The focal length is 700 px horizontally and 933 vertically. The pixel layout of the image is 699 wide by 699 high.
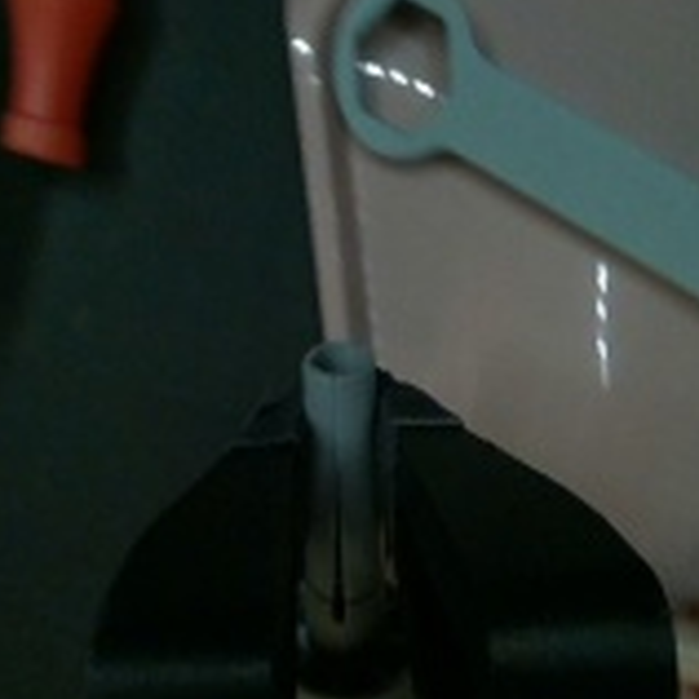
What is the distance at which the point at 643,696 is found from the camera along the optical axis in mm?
74

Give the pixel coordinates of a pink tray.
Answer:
[683, 81]

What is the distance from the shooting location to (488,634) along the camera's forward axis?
7.4cm

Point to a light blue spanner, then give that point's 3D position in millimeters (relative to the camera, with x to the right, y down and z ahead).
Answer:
[599,179], at (57, -29, 162)

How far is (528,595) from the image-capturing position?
0.251 ft

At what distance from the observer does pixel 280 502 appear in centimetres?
9.4

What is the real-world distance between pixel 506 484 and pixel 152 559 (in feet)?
0.154

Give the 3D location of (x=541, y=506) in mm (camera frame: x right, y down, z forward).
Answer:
(24, 15, 90)

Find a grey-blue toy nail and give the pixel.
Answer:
[338,480]

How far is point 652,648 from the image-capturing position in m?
0.074

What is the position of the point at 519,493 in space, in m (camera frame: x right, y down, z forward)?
(0.022, 0.014, 0.094)

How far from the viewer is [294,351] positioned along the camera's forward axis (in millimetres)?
171

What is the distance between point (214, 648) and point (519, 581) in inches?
1.32

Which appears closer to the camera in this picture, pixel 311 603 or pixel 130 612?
pixel 130 612

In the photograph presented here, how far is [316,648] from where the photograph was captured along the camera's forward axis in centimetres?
11.8

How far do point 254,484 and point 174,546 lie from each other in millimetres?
17

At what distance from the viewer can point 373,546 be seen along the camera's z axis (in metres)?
0.119

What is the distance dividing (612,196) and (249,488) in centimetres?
10.7

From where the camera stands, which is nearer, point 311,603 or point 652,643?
point 652,643
